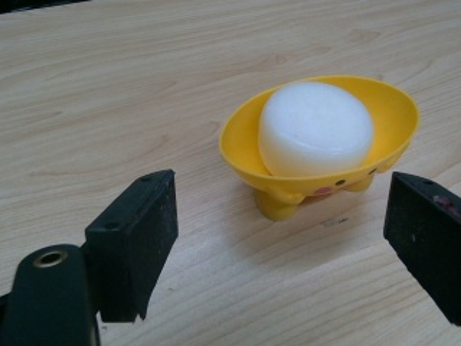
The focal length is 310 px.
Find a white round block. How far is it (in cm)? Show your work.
Location: (314, 130)
Edge pixels: (260, 129), (372, 129)
Size in pixels = 372 - 260 = 112 px
True size: about 6.3 cm
Depth = focal length * true size / size in pixels = 310 * 6.3 / 112 = 17.4 cm
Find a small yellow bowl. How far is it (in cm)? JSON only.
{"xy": [395, 114], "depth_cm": 20.5}
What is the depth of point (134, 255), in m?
0.070
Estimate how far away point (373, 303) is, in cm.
18.0
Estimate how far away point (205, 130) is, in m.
0.252
